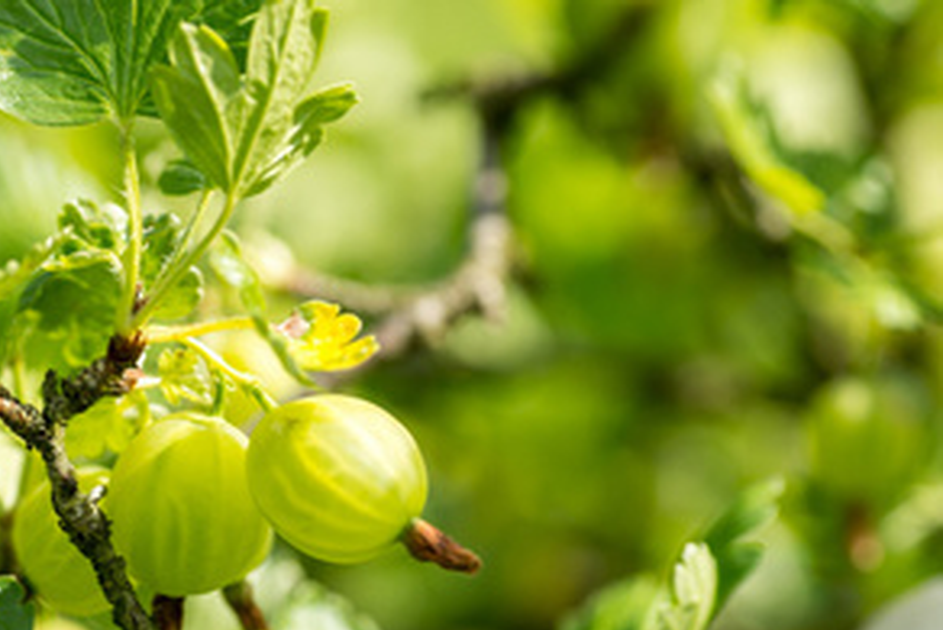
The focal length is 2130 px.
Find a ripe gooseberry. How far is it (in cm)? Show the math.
Location: (185, 505)
Edge pixels: (172, 415), (198, 592)
Size in the image = sqrt((198 - 172)^2 + (592 - 415)^2) = 179 px
Physical size: about 1.7 cm
Depth = focal length * physical size / size in the image = 2130 * 1.7 / 179 = 20.2 cm
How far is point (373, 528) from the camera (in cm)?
19.5
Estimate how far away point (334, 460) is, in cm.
19.0
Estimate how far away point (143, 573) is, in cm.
19.8
